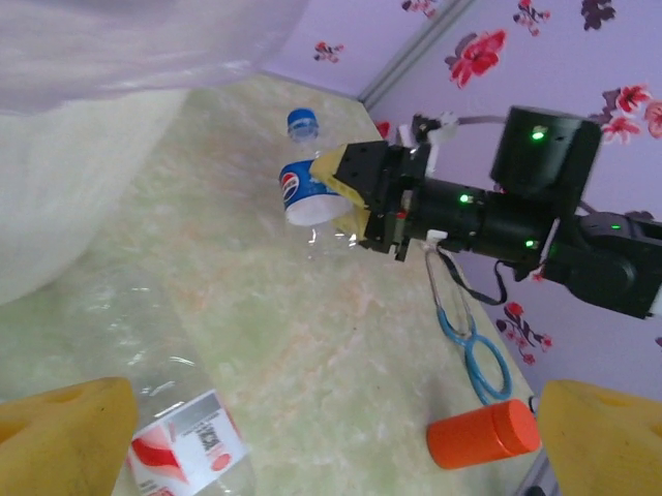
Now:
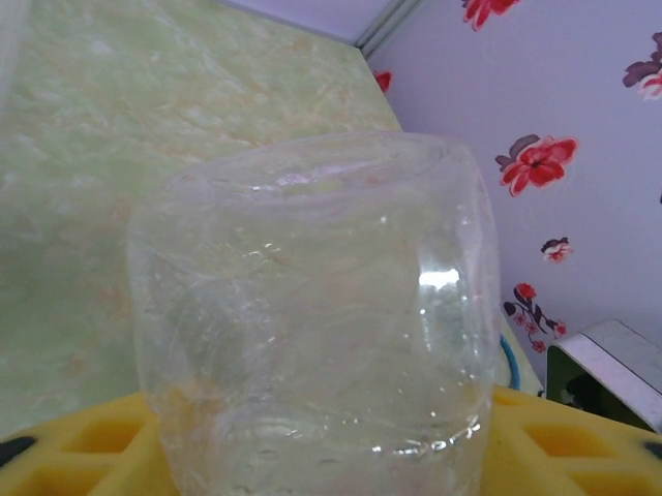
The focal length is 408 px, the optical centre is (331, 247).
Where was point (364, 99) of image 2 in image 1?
hidden
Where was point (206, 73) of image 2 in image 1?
[244, 127]
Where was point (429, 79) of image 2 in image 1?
hidden
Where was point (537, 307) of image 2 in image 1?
[525, 323]
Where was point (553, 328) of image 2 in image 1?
[540, 341]
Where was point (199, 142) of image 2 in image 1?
[242, 180]
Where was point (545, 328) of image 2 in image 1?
[533, 341]
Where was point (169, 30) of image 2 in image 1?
[215, 93]
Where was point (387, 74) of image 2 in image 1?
[386, 124]
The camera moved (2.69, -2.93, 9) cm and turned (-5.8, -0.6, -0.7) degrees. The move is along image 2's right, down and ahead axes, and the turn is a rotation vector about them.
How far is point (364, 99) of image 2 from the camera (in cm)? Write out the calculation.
Same point in image 1: hidden, so can't triangulate
Estimated depth ≈ 65.6 cm
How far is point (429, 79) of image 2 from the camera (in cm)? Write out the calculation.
Same point in image 1: hidden, so can't triangulate
Estimated depth ≈ 72.0 cm
